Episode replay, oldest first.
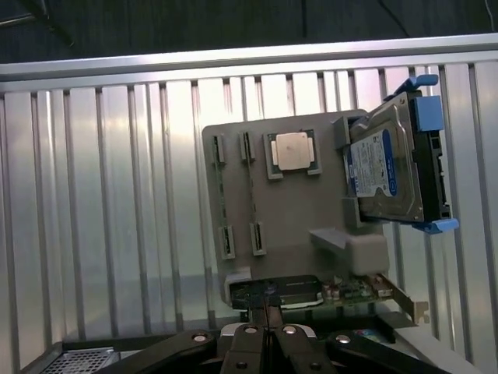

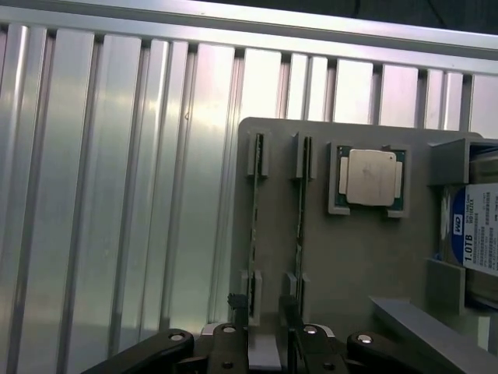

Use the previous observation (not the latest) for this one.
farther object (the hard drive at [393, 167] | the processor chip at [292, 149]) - the processor chip
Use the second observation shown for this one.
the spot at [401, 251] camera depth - 24.8 cm
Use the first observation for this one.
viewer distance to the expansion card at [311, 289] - 30.6 cm
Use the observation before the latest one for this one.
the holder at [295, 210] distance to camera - 37.1 cm
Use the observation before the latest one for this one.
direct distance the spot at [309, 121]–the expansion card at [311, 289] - 19.6 cm
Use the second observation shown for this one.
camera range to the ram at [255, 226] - 24.4 cm
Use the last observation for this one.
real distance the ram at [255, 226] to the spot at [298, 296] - 6.1 cm
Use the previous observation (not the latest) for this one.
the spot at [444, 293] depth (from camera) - 38.7 cm
